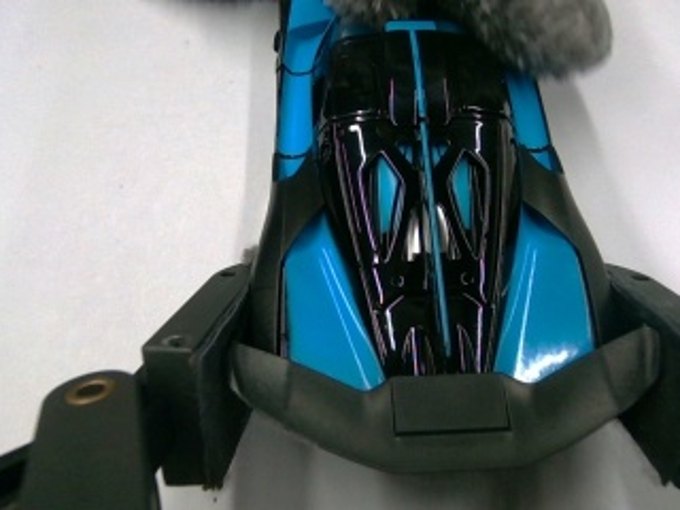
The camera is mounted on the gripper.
<question>How far from the camera would you say the point at x=419, y=43 is? Tell me briefly.</question>
<answer>The point at x=419, y=43 sits 8.6 cm from the camera.</answer>
<question>How far from the camera would you say the point at x=126, y=151 is? Tell me briefly.</question>
<answer>The point at x=126, y=151 sits 13.5 cm from the camera.</answer>
<question>How far from the camera would you say the blue toy car at x=419, y=213 is? Tell me briefly.</question>
<answer>The blue toy car at x=419, y=213 sits 7.6 cm from the camera.</answer>
<question>How far from the camera would you say the point at x=581, y=47 is? Tell me briefly.</question>
<answer>The point at x=581, y=47 sits 9.8 cm from the camera.</answer>
<question>How far from the camera would you say the point at x=285, y=77 is? Tell me briefly.</question>
<answer>The point at x=285, y=77 sits 9.7 cm from the camera.</answer>
